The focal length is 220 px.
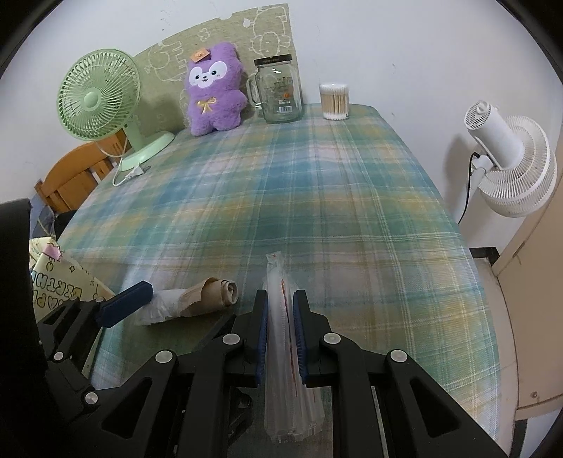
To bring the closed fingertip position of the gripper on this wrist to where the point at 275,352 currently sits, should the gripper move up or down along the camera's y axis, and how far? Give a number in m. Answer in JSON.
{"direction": "down", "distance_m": 0.020}

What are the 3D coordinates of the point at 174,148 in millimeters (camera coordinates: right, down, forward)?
(-238, -214, 417)

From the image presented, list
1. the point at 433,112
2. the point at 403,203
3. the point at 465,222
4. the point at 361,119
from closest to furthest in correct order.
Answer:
the point at 403,203, the point at 361,119, the point at 433,112, the point at 465,222

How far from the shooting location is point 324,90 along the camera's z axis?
0.326 metres

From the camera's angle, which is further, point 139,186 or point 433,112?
point 433,112

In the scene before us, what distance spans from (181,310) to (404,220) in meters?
0.206

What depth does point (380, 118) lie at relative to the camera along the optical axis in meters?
0.354

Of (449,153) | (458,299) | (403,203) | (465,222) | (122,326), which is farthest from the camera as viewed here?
(465,222)

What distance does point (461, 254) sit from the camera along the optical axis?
0.475 ft

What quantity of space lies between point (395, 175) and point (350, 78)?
0.337 m

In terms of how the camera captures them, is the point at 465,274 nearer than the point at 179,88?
Yes

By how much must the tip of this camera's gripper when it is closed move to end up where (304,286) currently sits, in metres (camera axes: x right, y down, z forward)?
(0.018, -0.004, 0.029)

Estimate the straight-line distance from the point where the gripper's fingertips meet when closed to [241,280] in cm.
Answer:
5.3

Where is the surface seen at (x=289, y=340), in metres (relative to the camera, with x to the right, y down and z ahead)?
(0.005, 0.051, 0.106)

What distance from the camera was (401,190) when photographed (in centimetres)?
20.9

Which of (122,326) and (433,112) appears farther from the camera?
(433,112)

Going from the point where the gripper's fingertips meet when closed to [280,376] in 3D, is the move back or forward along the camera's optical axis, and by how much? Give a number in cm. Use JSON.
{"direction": "back", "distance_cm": 3.3}

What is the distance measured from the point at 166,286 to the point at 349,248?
0.165 m

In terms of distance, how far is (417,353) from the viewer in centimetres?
10.9

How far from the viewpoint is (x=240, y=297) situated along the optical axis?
6.36 inches

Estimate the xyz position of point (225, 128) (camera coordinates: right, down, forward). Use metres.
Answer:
(-0.116, -0.244, 0.411)

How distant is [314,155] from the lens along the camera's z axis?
277 mm

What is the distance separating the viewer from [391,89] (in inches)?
14.82

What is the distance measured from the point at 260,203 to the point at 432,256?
0.581 ft

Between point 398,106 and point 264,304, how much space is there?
0.569 m

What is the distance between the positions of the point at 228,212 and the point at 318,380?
0.636 feet

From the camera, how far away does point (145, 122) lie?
0.487m
